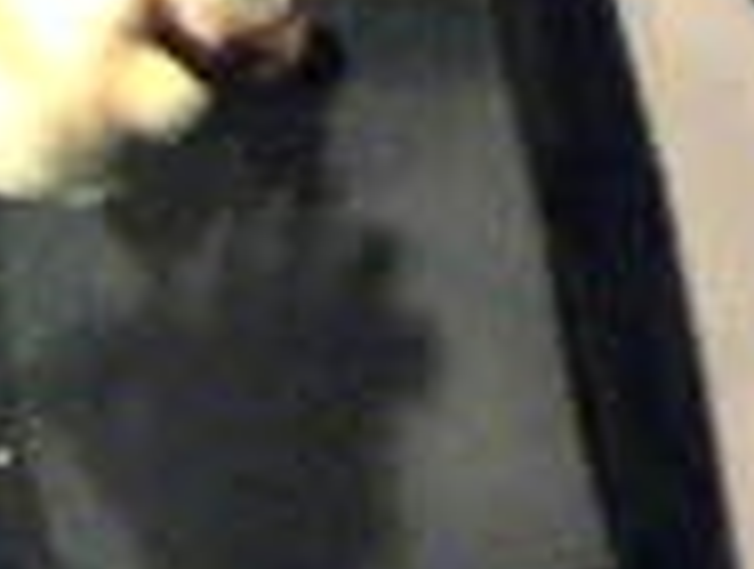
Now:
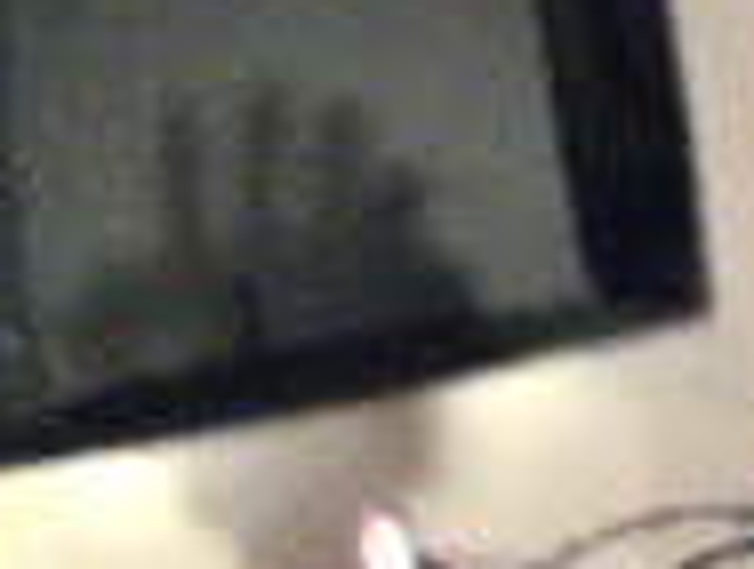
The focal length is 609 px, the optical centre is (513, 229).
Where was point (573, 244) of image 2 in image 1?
[593, 502]
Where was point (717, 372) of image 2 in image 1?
out of view
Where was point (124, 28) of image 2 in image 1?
[127, 302]
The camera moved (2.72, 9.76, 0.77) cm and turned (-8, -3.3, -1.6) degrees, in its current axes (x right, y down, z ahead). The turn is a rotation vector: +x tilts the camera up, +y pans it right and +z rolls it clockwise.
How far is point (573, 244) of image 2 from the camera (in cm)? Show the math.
In image 1: (593, 502)
Lens distortion: too large to triangulate
Depth by eye ≈ 29.9 cm
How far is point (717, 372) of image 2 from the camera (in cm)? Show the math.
In image 1: out of view, so can't triangulate
Depth by eye ≈ 31.9 cm
